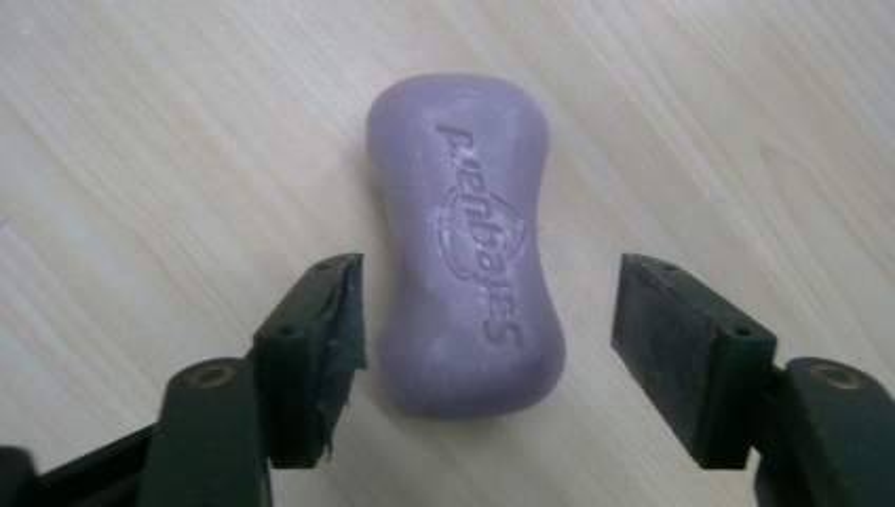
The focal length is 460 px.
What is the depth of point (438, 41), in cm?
15.5
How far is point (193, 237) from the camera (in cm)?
13.5
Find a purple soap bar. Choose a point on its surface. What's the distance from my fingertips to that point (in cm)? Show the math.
Where the fingertips would meet: at (483, 280), depth ≈ 11.2 cm
Purple soap bar: at (471, 341), depth ≈ 11.0 cm
Forward = object depth - fingertip depth = 11.0 - 11.2 = -0.2 cm
Right of the fingertips ≈ -0.3 cm
Down from the fingertips ≈ 1.5 cm
Straight-line distance = √(forward² + right² + down²) = √((-0.2)² + (-0.3)² + 1.5²) = 1.5 cm
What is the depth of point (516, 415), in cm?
14.7
